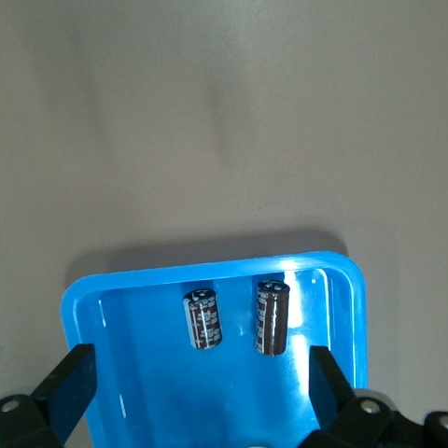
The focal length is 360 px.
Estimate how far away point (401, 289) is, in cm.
33.8
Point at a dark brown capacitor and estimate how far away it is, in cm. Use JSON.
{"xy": [273, 291], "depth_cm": 31.0}
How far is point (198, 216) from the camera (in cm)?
32.4
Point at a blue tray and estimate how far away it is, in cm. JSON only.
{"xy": [169, 394], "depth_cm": 36.6}
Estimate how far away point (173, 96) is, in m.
0.300
